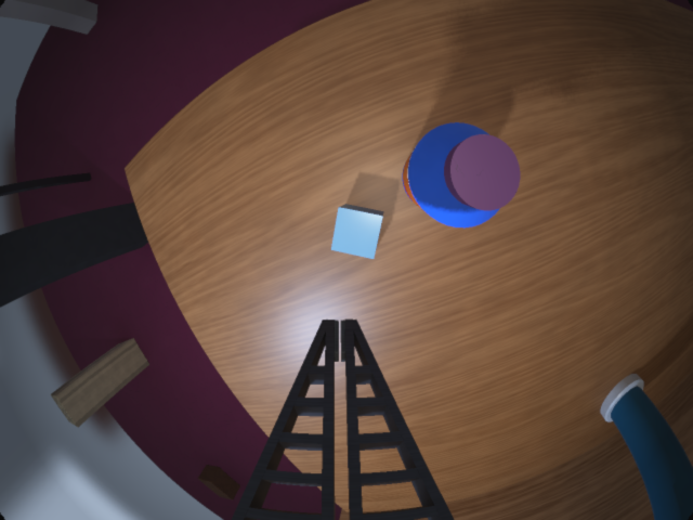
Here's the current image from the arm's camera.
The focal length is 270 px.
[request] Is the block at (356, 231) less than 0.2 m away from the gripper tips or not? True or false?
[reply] True.
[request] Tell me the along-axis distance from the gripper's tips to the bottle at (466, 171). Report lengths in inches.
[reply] Still 1.1 in.
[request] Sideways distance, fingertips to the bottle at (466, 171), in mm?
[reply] I'd say 48 mm right.
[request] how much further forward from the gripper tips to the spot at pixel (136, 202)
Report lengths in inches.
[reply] Around 7.7 in to go.
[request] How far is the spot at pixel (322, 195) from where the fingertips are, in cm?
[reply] roughly 15.1 cm
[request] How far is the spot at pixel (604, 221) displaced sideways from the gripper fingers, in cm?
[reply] Roughly 27.2 cm right.
